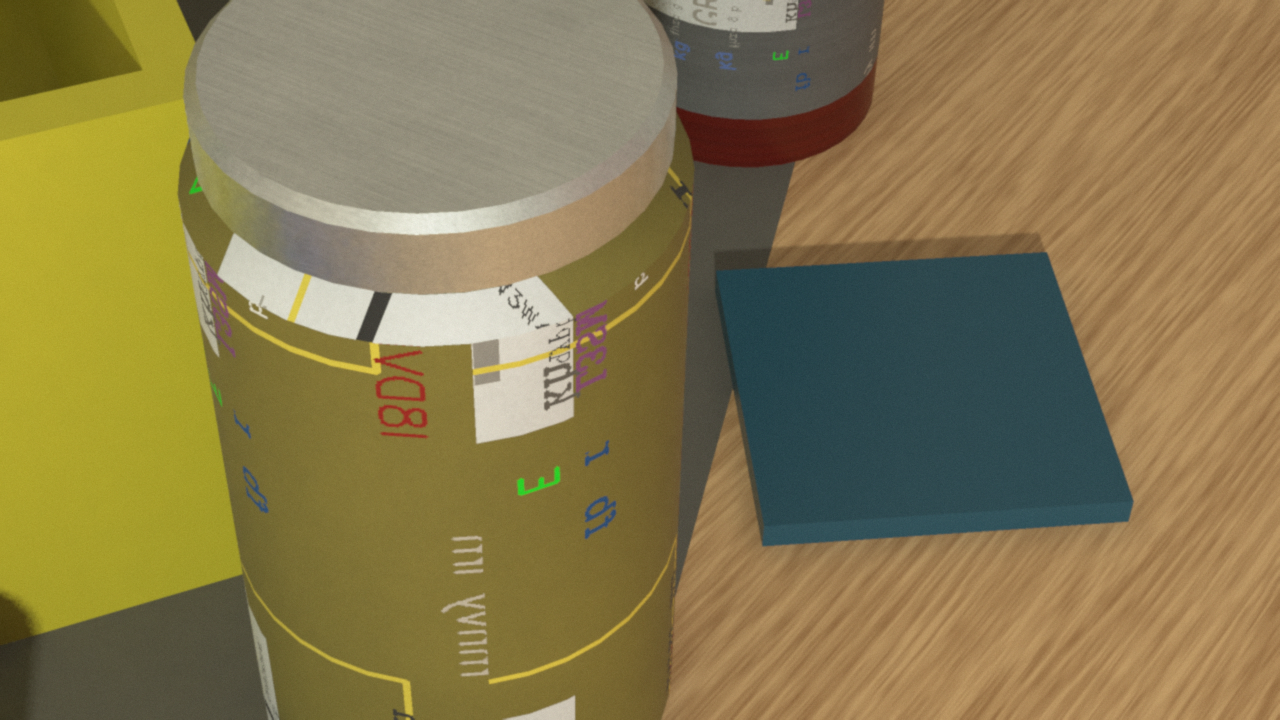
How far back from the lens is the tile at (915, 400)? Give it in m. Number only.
0.473
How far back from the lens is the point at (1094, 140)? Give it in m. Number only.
0.548
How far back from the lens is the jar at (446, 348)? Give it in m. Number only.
0.308
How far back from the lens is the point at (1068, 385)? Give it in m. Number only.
0.477
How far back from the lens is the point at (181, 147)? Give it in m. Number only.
0.367
